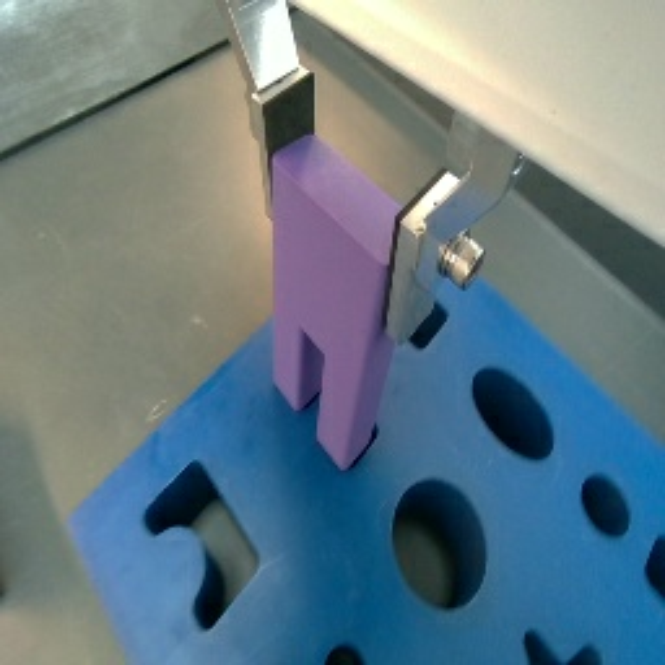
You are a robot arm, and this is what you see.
Seen from the camera, which is farther off, pixel column 177, row 424 or pixel column 71, row 157?
pixel column 71, row 157
please estimate depth for pixel column 79, row 622
(in centimetres)
20.9 cm
Pixel column 172, row 261 closer than pixel column 455, row 422? True or false?
false
